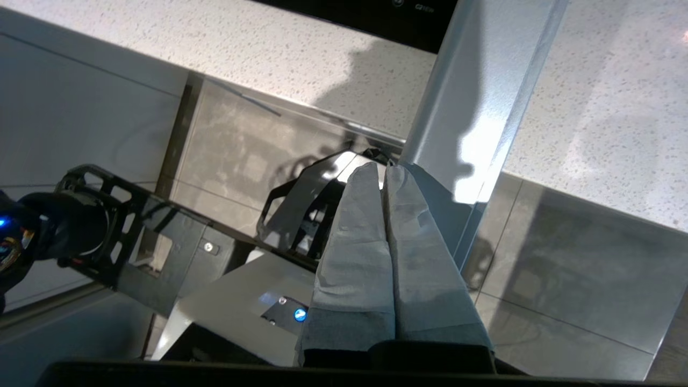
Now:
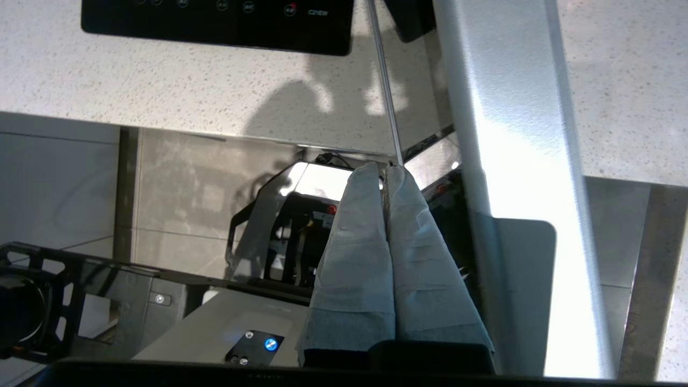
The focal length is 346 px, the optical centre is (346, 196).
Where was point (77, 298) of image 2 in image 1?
[135, 228]
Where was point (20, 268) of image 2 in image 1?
[93, 189]
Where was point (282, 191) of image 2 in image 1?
[325, 176]
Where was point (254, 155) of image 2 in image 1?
[303, 136]
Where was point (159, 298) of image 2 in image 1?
[208, 246]
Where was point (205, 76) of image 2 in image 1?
[302, 47]
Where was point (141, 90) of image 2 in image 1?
[240, 48]
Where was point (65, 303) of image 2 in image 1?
[124, 230]
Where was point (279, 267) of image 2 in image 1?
[305, 248]
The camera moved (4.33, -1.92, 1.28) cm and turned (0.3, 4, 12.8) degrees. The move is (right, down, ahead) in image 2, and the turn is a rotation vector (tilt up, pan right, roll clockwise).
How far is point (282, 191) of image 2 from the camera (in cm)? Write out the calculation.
Match in image 1: (325, 176)
Lens distortion: small
Without the rotation = (325, 176) rotated by (-0.3, -4, -12.8) degrees = (297, 186)
Disparity in x = 297 - 282 = 15 px
Pixels from centre = 297 - 346 = -49 px
Depth = (focal length * move right - pixels from centre * move ahead) / disparity = (346 * 4.33 - (-49) * 1.28) / 15 = (1498.18 - (-62.72)) / 15 = 1560.9 / 15 = 104.1 cm
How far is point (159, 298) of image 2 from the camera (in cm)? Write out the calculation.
Match in image 1: (208, 246)
Lens distortion: small
Without the rotation = (208, 246) rotated by (-0.3, -4, -12.8) degrees = (195, 282)
Disparity in x = 195 - 159 = 36 px
Pixels from centre = 195 - 346 = -151 px
Depth = (focal length * move right - pixels from centre * move ahead) / disparity = (346 * 4.33 - (-151) * 1.28) / 36 = (1498.18 - (-193.28)) / 36 = 1691.46 / 36 = 47.0 cm
